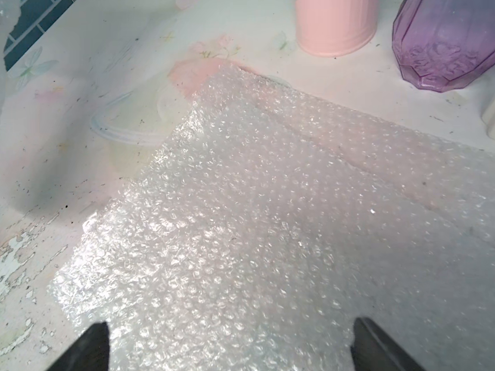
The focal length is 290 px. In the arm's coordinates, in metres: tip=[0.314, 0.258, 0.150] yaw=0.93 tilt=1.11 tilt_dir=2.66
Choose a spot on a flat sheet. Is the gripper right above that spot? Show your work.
Flat sheet: pixel (298, 211)
Spot straight below the gripper: (281, 363)
Error right in the image ≈ 0.026 m
Error up in the image ≈ 0.103 m
Image right, in the arm's axes = (cos(yaw), sin(yaw)) = (cos(0.93), sin(0.93)) = (0.598, 0.802)
Image up, in the arm's axes = (-sin(yaw), cos(yaw)) = (-0.802, 0.598)
Move = error right * image right + error up * image up = 0.026 * (0.598, 0.802) + 0.103 * (-0.802, 0.598) = (-0.067, 0.082) m
Goal = tip + move = (0.314, 0.258) + (-0.067, 0.082) = (0.247, 0.340) m
Length of the move = sqrt((-0.067)^2 + 0.082^2) = 0.106 m
Lined up (within 0.02 m)? 0.106 >= 0.02, so no
